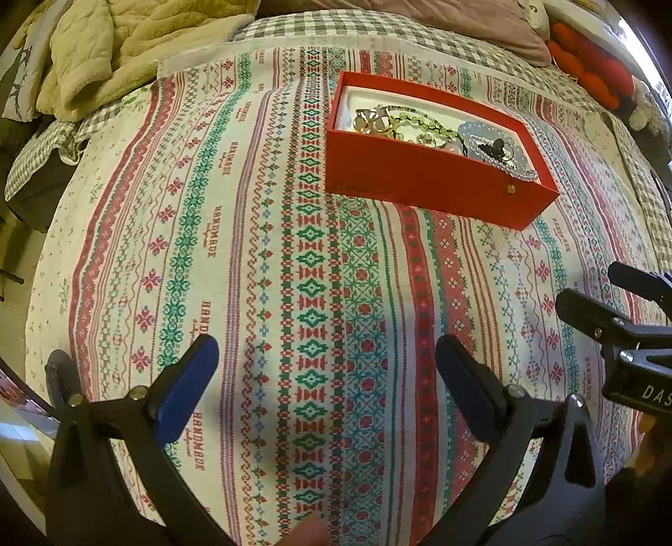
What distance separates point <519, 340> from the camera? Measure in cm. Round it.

14 cm.

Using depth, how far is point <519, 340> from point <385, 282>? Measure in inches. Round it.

4 in.

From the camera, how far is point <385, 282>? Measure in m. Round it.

0.15 m.

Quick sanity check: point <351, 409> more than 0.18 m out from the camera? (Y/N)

N.

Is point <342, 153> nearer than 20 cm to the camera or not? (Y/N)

Y.

